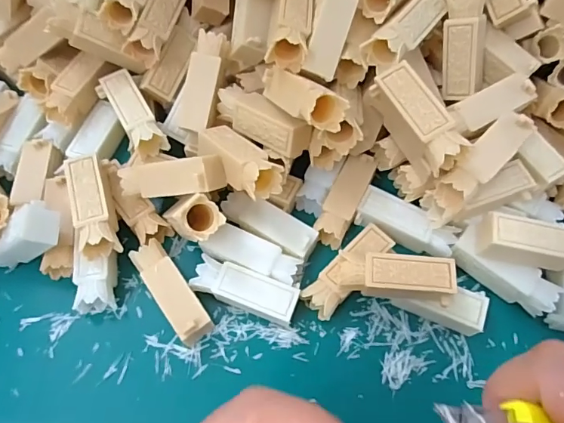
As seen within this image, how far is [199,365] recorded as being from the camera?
0.25m

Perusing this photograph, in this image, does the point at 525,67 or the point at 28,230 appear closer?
the point at 28,230

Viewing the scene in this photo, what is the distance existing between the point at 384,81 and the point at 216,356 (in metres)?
0.18

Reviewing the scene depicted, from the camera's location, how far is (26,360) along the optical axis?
250 mm

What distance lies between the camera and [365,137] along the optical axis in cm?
27.3

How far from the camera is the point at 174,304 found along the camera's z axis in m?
0.25

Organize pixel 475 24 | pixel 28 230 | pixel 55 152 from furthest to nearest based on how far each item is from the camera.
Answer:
pixel 55 152 > pixel 475 24 > pixel 28 230

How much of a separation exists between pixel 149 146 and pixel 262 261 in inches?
4.21

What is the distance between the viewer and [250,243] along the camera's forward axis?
0.862ft

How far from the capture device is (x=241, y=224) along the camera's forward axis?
0.27 m

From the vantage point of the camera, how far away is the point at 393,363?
25.0cm

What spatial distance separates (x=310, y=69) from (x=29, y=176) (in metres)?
0.19

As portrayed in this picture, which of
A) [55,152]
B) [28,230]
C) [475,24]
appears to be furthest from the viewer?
[55,152]

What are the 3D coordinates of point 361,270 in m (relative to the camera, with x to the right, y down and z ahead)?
(0.042, 0.031, 0.235)

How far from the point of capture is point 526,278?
0.25 m

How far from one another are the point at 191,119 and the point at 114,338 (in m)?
0.14

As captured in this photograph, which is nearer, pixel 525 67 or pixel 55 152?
pixel 525 67

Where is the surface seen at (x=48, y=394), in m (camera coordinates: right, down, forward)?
(-0.129, 0.101, 0.244)

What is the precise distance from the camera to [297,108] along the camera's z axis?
233mm

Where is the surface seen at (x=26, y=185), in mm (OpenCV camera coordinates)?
(-162, -17, 281)

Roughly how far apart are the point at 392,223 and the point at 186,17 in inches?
7.49
